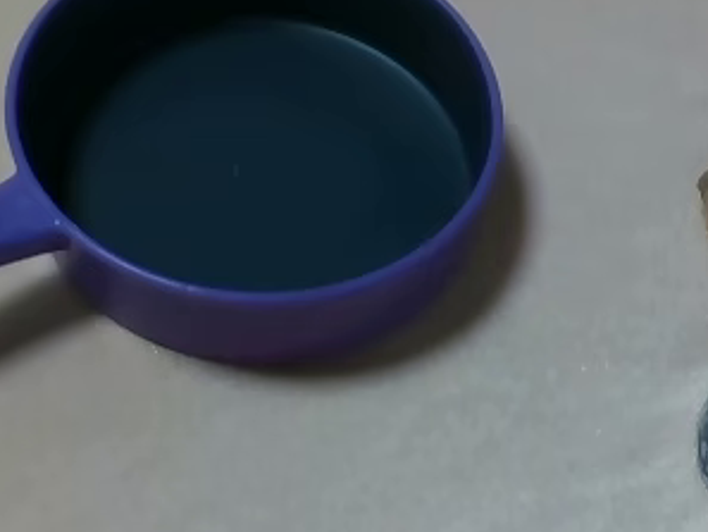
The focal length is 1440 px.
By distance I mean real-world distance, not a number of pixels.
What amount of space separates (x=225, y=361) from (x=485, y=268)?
0.09 m

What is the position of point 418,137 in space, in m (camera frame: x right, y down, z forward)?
(0.021, -0.041, 0.467)

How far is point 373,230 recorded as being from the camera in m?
0.44

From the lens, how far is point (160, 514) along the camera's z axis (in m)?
0.39

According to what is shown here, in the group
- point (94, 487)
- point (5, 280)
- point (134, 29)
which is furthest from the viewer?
point (134, 29)

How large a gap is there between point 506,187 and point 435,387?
0.08 metres

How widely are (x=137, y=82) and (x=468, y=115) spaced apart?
10.7 centimetres

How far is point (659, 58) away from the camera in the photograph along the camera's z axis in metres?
0.51

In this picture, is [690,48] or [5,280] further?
[690,48]

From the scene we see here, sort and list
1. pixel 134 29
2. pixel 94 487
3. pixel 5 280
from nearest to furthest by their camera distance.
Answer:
pixel 94 487
pixel 5 280
pixel 134 29

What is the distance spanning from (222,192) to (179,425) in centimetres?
8.1

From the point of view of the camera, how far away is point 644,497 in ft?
1.32

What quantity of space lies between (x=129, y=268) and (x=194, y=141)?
0.266 ft

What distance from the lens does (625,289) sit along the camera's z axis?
44.5cm

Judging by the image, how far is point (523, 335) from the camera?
0.43 metres

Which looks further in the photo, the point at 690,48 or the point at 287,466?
the point at 690,48

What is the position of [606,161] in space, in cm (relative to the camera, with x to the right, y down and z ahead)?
(8.3, -3.5, 47.5)

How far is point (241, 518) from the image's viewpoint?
15.31 inches

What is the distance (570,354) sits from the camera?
429 millimetres

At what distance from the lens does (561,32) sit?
508mm

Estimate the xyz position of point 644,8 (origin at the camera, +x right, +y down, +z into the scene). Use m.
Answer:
(0.104, -0.091, 0.519)

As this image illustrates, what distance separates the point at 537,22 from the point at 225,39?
4.31 inches

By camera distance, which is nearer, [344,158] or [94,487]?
[94,487]
